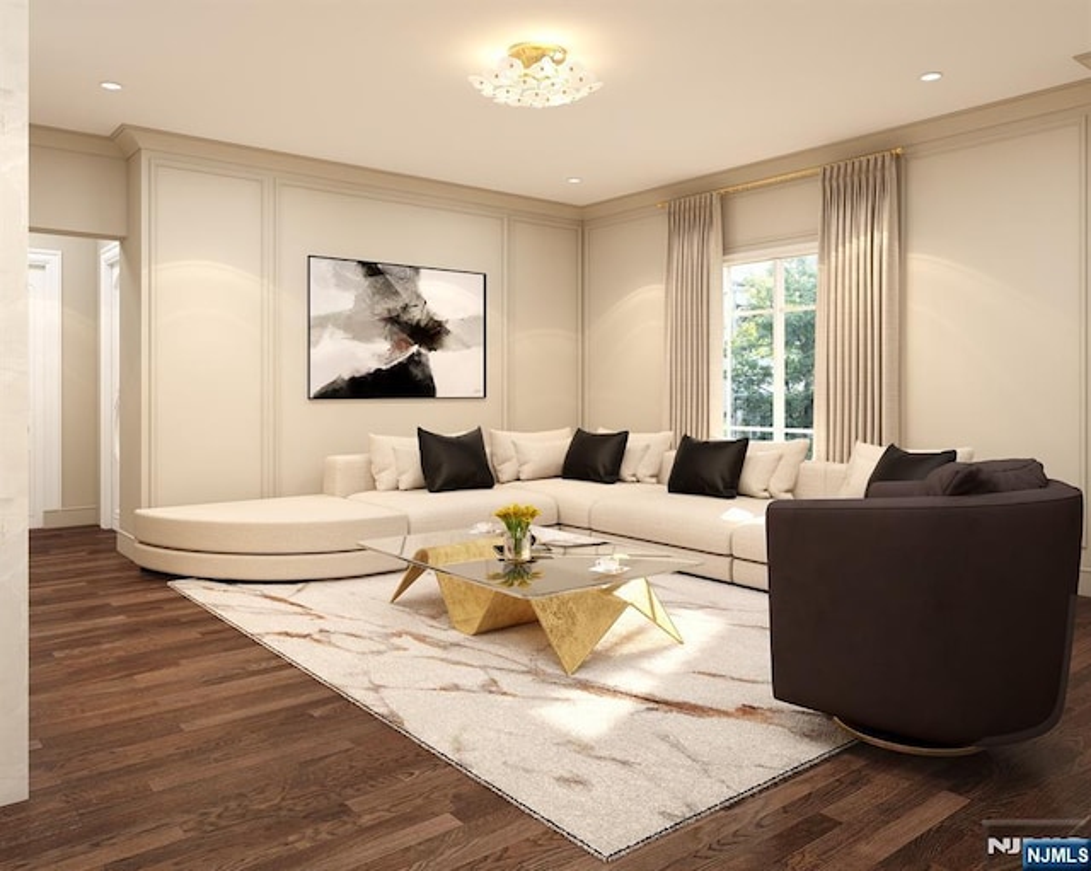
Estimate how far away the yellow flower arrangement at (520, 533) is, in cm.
387.2
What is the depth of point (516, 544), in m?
3.904
